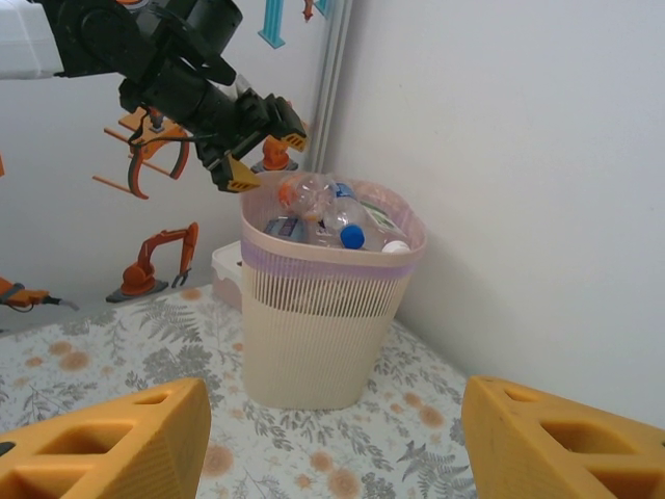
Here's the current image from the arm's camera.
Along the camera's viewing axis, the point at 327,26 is thirty-three inches out.
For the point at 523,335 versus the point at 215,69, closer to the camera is the point at 215,69.
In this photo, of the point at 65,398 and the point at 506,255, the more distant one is the point at 506,255.
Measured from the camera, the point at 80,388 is twenty-three inches away.
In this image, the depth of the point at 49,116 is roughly twenty-four inches.
